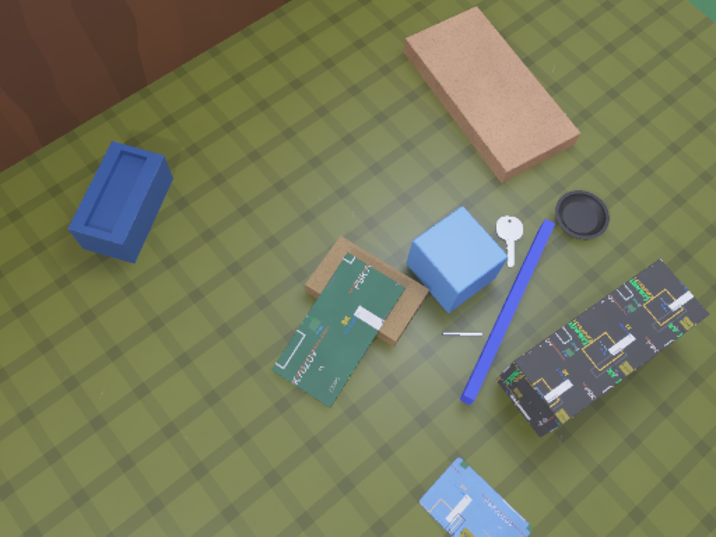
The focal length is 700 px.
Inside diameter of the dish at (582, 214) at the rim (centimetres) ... 4.8
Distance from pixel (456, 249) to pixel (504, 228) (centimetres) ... 9.3
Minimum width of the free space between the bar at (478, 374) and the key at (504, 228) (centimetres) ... 0.7
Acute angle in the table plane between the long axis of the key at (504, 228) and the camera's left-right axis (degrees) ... 86
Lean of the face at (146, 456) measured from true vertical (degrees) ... 90
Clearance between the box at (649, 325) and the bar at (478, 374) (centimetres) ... 1.2
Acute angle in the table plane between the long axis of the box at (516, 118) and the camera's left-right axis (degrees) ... 59
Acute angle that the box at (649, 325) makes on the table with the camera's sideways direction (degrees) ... 34
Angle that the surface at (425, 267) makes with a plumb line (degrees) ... 1
